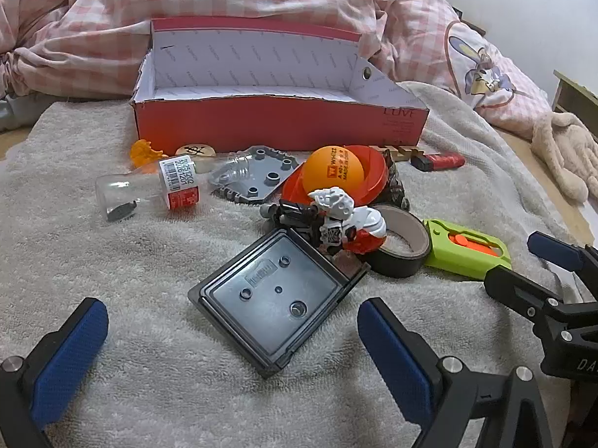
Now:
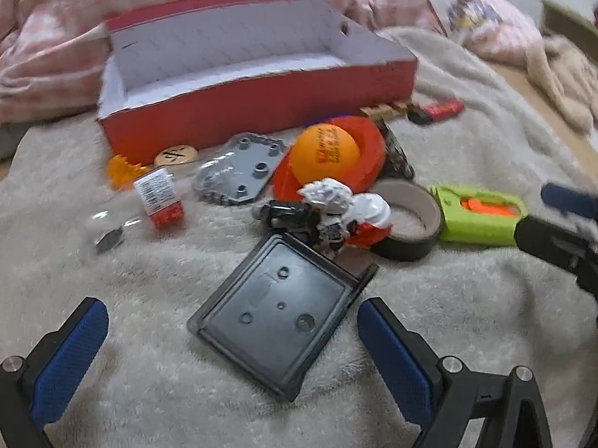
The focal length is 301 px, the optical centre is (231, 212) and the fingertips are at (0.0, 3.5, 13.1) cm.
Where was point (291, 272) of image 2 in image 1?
[291, 262]
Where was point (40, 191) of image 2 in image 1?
[59, 158]
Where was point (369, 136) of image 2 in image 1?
[375, 163]
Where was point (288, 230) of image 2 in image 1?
[293, 228]
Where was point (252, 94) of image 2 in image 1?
[275, 111]
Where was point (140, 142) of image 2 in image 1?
[164, 133]
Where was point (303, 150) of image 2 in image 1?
[315, 165]
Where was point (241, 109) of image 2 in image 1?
[264, 123]
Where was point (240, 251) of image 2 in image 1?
[244, 243]
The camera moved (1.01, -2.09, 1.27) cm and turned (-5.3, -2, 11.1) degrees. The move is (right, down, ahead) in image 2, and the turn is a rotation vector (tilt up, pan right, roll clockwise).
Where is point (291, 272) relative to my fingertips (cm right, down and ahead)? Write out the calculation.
In image 1: (291, 262)
Lens distortion: small
With the camera's turn undone = (291, 262) rotated by (5.3, 2, -11.1) degrees = (307, 221)
Parallax in y = 221 - 272 = -51 px
Pixels from centre = 221 - 212 = 9 px
Depth = (focal length * move down - pixels from centre * move ahead) / parallax = (301 * (-2.09) - 9 * 1.27) / (-51) = (-629.09 - 11.43) / (-51) = -640.52 / (-51) = 12.6 cm
Right of the camera: about 2.6 cm
Down from the camera: about 2.6 cm
From the fingertips = (right, down, depth) - fingertips = (2.6, 2.6, 12.6) - (0.0, 3.5, 13.1) = (2.6, -0.9, -0.5) cm
Is that point where the fingertips would close? maybe
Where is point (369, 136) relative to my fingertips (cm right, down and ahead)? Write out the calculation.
In image 1: (375, 163)
Lens distortion: large, but it mostly cancels out here
With the camera's turn undone = (375, 163) rotated by (5.3, 2, -11.1) degrees = (376, 104)
Parallax in y = 104 - 136 = -32 px
Pixels from centre = 104 - 212 = -108 px
Depth = (focal length * move down - pixels from centre * move ahead) / parallax = (301 * (-2.09) - (-108) * 1.27) / (-32) = (-629.09 - (-137.16)) / (-32) = -491.93 / (-32) = 15.4 cm
Right of the camera: about 7.8 cm
Down from the camera: about -4.3 cm
From the fingertips = (right, down, depth) - fingertips = (7.8, -4.3, 15.4) - (0.0, 3.5, 13.1) = (7.8, -7.8, 2.3) cm
Is that point where the fingertips would close? no
